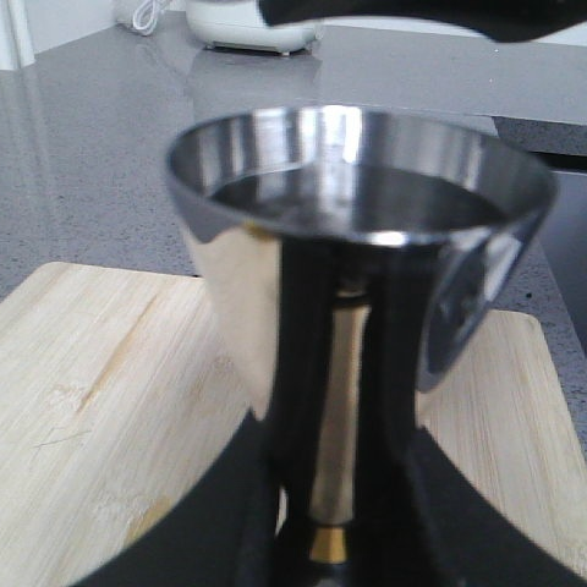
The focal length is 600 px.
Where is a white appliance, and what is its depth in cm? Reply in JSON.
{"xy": [223, 23], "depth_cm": 91.7}
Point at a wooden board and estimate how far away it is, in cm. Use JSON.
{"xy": [92, 398], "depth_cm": 25.6}
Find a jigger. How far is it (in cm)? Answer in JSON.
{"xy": [274, 195], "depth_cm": 11.8}
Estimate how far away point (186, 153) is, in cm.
9.9
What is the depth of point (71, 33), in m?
0.930
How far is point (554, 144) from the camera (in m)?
0.757
